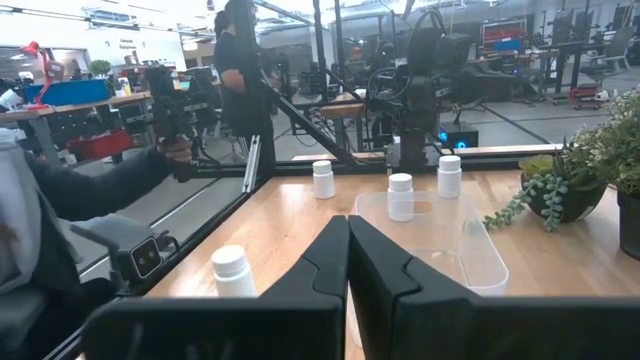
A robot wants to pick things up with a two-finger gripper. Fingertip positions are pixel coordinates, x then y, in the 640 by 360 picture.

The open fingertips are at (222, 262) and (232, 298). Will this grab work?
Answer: Yes

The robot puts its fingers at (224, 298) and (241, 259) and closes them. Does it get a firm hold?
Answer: Yes

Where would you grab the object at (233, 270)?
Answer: [[205, 285], [260, 269]]

